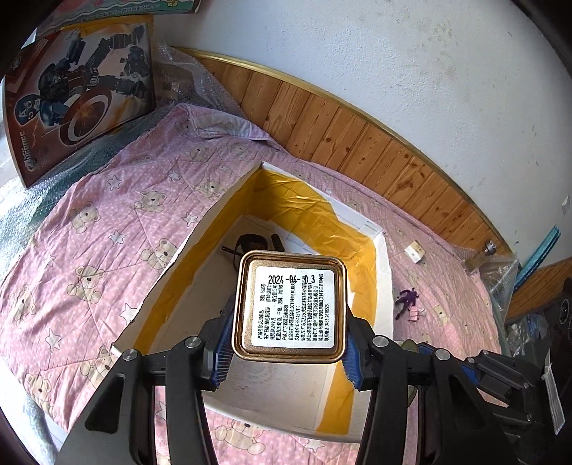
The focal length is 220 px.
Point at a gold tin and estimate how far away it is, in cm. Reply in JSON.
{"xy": [290, 297], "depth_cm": 8.8}
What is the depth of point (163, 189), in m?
0.364
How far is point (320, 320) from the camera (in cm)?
8.5
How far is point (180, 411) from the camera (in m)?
0.043
